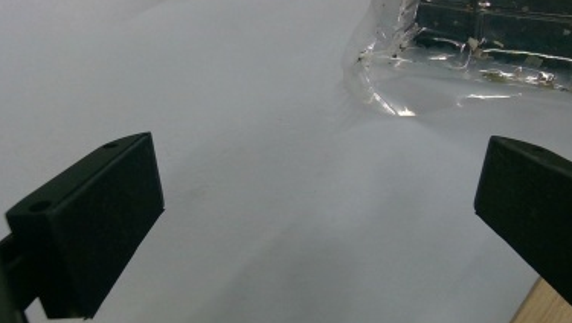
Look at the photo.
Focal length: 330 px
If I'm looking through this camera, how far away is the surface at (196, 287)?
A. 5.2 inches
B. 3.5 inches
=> A. 5.2 inches
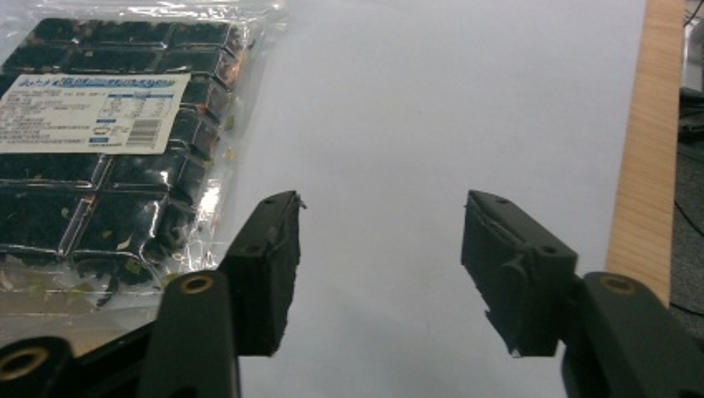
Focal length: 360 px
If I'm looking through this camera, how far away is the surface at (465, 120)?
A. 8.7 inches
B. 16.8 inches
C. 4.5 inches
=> A. 8.7 inches
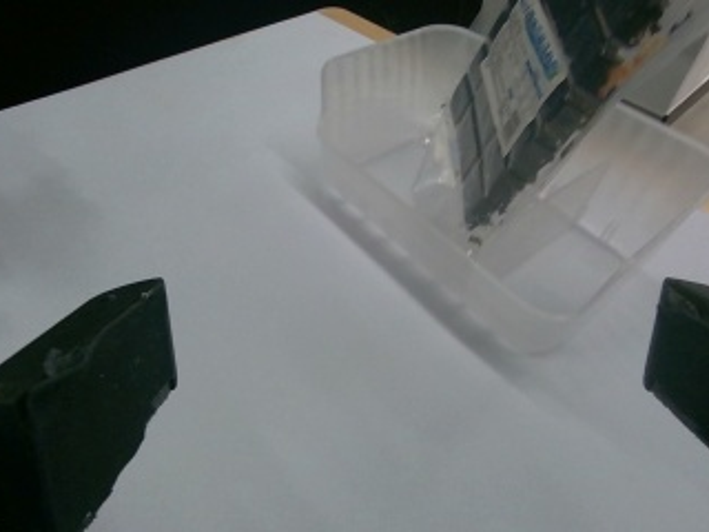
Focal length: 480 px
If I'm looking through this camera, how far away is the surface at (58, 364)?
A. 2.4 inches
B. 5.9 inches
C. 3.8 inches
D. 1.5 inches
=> A. 2.4 inches
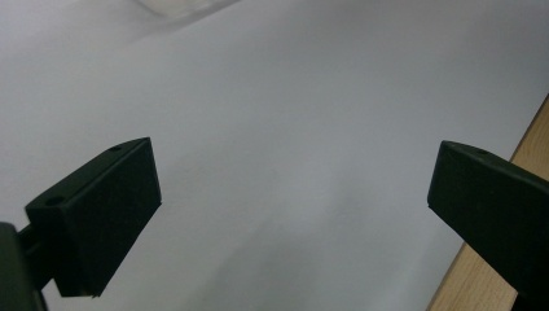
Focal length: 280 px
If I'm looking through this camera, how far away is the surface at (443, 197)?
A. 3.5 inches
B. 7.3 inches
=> A. 3.5 inches
